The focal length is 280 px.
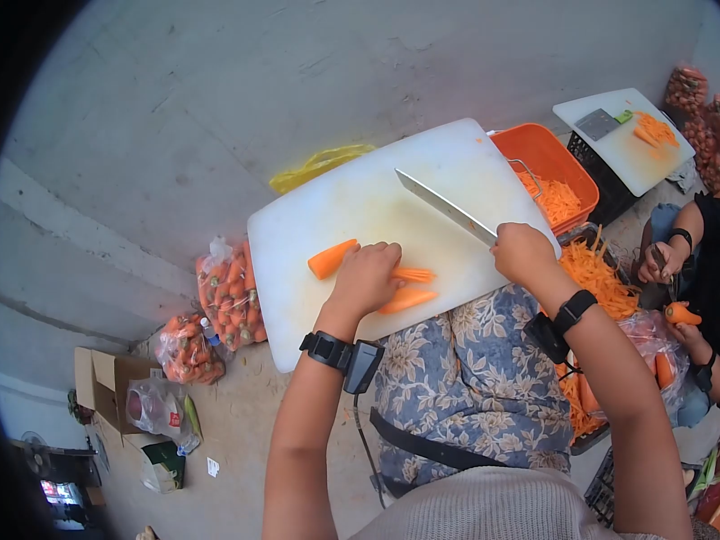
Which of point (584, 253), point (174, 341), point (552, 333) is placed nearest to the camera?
point (552, 333)

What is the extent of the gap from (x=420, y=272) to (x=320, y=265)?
0.552 ft

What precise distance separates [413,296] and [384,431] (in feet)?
0.785

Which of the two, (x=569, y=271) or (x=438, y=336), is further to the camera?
(x=569, y=271)

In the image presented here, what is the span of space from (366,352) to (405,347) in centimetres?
12.9

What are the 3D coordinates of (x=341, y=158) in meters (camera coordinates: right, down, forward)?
(-0.058, -0.309, 0.728)

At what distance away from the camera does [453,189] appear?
0.461m

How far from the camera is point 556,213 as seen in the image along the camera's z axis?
1.968ft

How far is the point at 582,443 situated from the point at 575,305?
0.476m

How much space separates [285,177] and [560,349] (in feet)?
2.567

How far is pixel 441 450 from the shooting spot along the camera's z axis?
0.339m

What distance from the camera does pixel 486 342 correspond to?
0.405 meters

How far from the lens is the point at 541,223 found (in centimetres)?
39.7

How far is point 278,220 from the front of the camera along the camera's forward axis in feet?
1.805

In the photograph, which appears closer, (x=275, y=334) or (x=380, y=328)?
(x=380, y=328)

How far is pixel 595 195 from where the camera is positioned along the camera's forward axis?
48.1 cm

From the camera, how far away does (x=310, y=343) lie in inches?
13.17

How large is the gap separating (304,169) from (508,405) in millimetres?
752

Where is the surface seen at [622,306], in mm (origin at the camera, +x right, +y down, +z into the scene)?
(611, 77, 427)

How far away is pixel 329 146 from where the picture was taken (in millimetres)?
744

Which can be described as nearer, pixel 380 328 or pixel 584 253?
pixel 380 328

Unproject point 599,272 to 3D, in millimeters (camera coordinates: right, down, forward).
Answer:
(582, -4, 489)

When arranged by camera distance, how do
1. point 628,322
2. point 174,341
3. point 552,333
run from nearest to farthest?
1. point 552,333
2. point 628,322
3. point 174,341
